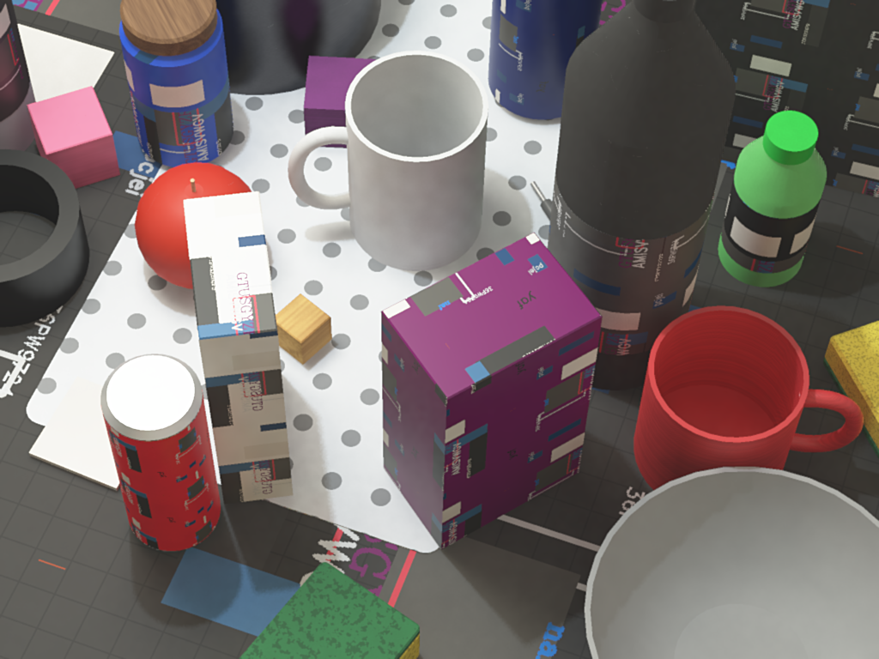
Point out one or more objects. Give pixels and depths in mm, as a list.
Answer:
- can [161,450]: 1041 mm
- mug [729,396]: 1199 mm

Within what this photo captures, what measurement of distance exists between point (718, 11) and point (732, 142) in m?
0.117

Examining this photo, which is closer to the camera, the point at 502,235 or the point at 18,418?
the point at 18,418

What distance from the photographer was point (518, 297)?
3.407 feet

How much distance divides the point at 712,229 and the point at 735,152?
0.186ft

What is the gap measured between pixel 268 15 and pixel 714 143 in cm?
35.3

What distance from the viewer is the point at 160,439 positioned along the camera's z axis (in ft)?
3.385

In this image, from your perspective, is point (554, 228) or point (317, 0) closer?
point (554, 228)

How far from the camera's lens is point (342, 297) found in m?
1.238

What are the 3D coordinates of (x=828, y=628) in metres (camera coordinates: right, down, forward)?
(0.216, 0.166, 1.112)

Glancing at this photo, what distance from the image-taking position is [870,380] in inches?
46.40

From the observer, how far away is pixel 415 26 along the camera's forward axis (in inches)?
53.52

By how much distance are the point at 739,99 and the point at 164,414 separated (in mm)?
435

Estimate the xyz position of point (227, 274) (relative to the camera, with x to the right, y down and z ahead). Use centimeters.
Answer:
(-10.9, -2.8, 103.2)

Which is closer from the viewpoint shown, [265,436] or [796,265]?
[265,436]

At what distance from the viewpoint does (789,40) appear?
1194mm

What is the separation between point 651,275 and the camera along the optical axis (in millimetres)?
1105

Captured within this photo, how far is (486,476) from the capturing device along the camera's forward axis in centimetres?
110.2
